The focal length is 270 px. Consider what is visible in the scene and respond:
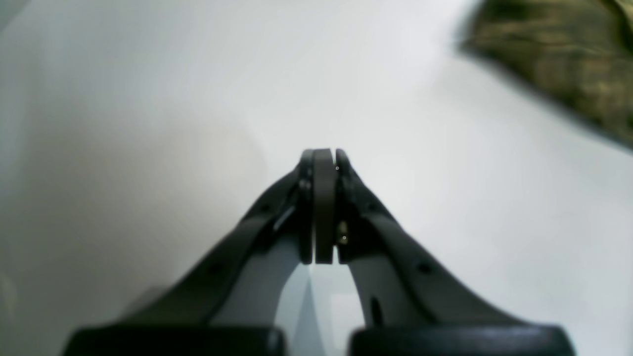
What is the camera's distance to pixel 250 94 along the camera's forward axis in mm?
166

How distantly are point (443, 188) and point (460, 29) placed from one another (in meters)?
0.11

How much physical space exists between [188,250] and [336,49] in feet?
0.49

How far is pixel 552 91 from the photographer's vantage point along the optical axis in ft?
0.54

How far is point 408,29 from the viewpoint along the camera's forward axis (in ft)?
0.58

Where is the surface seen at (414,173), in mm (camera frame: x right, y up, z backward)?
(53, 4, -153)

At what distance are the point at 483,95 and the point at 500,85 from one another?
14 mm

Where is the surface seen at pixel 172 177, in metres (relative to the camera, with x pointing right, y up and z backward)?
(-0.085, 0.002, -0.153)

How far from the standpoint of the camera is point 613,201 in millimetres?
149

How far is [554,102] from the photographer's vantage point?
0.16 metres

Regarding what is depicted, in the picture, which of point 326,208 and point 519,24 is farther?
point 519,24

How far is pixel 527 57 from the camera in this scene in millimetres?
167

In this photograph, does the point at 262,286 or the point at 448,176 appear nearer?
the point at 262,286

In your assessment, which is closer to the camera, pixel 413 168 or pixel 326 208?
pixel 326 208

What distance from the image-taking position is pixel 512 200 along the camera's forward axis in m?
0.15

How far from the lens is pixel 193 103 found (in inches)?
6.49

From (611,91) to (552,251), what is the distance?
10.9cm

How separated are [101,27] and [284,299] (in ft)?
0.70

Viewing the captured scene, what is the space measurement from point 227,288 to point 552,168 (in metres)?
0.18

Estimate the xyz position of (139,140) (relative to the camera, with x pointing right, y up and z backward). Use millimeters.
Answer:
(-108, 24, -159)

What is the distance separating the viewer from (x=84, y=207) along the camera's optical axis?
0.489 feet
